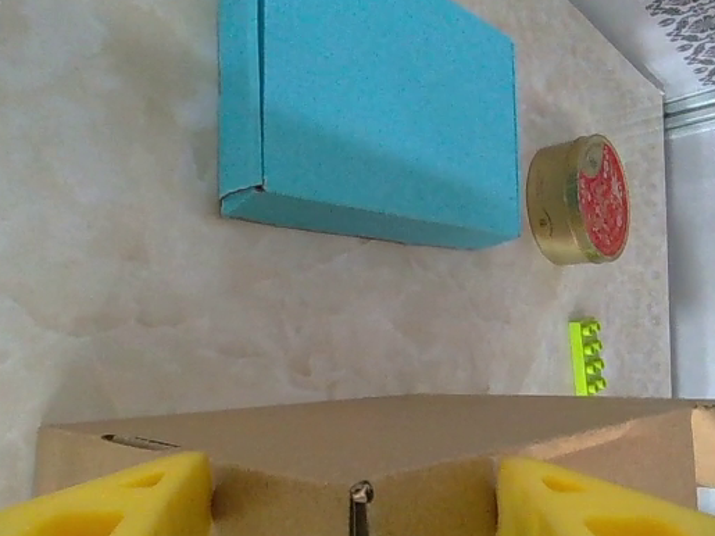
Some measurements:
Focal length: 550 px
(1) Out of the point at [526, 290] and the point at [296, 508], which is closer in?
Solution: The point at [296, 508] is closer.
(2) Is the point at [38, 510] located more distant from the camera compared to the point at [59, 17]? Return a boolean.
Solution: false
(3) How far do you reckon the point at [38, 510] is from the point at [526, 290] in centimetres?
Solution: Approximately 37.6 cm.
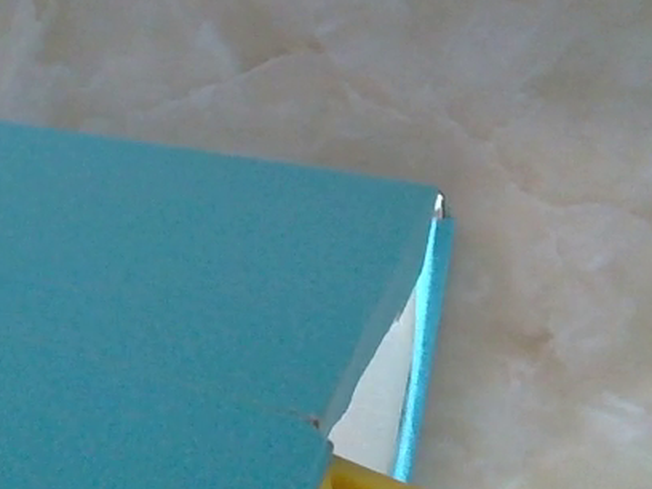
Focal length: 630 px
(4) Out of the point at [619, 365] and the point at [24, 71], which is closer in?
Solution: The point at [619, 365] is closer.
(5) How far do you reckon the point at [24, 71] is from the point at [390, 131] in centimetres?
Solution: Approximately 15.5 cm.
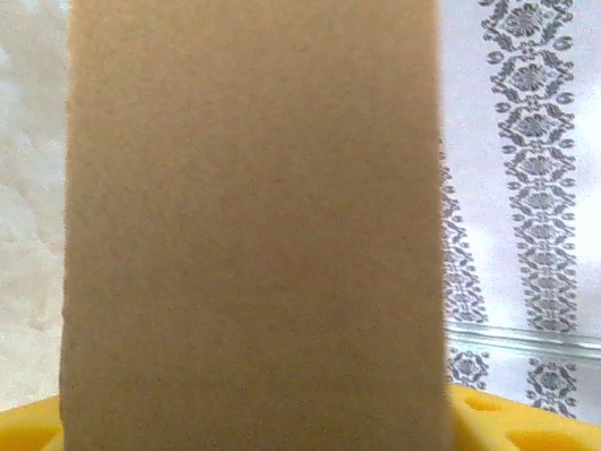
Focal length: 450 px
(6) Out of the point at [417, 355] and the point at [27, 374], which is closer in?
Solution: The point at [417, 355] is closer.
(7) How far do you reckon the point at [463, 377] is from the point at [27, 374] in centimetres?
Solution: Approximately 75.8 cm.
